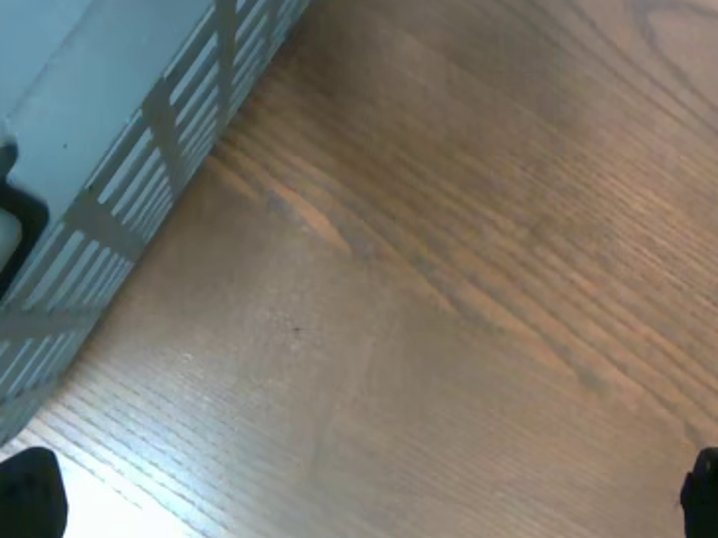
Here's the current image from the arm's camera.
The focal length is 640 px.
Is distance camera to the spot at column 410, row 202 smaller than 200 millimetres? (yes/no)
No.
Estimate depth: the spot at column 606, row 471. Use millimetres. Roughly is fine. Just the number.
396
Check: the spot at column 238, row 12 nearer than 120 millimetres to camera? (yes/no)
No.
